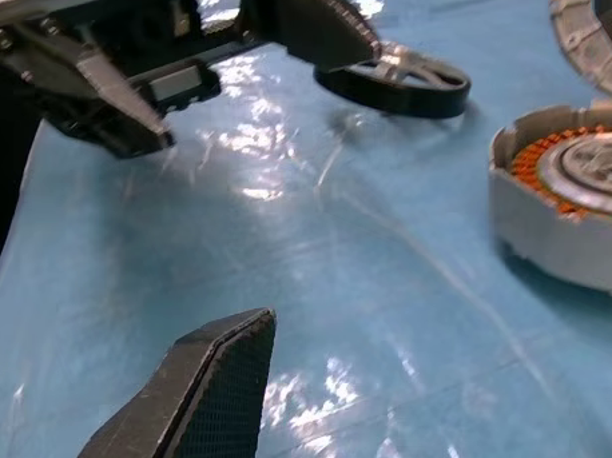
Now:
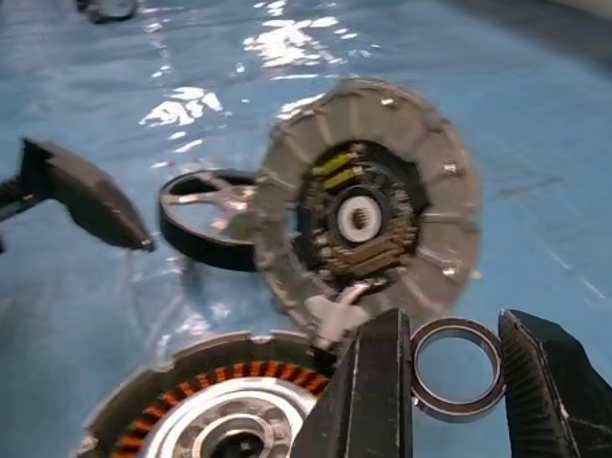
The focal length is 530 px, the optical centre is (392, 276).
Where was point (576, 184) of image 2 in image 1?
out of view
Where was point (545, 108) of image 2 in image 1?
out of view
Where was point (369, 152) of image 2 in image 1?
out of view
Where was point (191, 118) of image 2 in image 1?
hidden
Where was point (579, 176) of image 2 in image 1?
out of view
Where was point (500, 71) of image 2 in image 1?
out of view
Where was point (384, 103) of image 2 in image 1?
out of view
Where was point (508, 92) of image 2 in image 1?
out of view
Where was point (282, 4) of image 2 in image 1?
out of view
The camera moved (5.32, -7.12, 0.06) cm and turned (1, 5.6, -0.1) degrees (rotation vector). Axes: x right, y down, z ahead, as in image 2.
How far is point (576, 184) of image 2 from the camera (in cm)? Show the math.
Match in image 1: out of view, so can't triangulate
Depth by eye ≈ 36.5 cm
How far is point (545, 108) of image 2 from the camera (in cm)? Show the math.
Match in image 1: out of view, so can't triangulate
Depth by eye ≈ 46.8 cm
